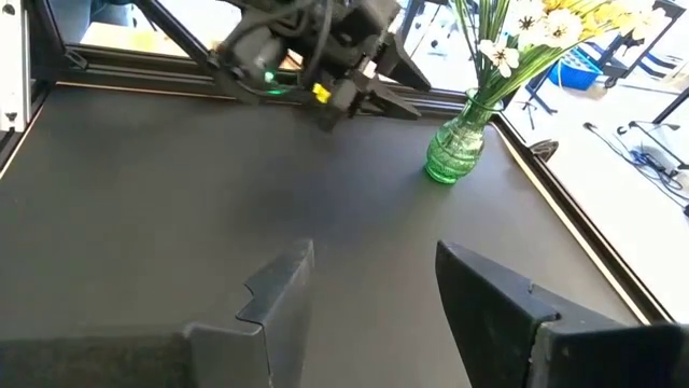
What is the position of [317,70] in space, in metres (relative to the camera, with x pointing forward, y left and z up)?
(0.370, 0.037, 0.130)

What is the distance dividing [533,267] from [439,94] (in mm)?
389

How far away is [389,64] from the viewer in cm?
39.0

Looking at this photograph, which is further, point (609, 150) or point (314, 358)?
point (609, 150)

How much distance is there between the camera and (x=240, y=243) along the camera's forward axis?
373 millimetres

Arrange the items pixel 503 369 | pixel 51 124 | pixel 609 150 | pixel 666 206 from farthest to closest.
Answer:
1. pixel 609 150
2. pixel 666 206
3. pixel 51 124
4. pixel 503 369

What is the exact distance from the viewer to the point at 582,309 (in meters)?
0.07

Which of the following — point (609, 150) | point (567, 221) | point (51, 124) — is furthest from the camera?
point (609, 150)

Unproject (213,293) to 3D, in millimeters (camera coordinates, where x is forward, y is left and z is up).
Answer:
(329, 130, -94)

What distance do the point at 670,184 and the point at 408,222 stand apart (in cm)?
324.6

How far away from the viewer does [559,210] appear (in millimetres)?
554

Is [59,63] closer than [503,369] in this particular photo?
No

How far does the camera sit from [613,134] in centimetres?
306.2

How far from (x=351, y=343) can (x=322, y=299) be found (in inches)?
2.01

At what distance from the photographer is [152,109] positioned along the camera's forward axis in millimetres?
483

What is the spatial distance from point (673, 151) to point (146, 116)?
3.76 metres

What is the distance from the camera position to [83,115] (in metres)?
0.44

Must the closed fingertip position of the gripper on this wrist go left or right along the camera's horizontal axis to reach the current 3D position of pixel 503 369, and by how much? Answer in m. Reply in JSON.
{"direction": "right", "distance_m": 0.020}

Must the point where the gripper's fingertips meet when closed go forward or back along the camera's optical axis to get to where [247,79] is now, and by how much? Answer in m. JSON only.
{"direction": "forward", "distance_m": 0.217}

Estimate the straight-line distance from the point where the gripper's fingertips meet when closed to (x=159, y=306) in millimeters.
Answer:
281

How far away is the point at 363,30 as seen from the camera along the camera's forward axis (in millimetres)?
334

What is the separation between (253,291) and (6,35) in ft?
1.75

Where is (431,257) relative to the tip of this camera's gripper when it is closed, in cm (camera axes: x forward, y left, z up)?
(31.6, -8.6, -5.8)

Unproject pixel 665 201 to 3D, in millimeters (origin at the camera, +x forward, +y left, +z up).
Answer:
(2481, -2249, -50)

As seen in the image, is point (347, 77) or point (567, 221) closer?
point (347, 77)

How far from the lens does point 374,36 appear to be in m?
0.34

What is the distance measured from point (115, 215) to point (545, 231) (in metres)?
0.55
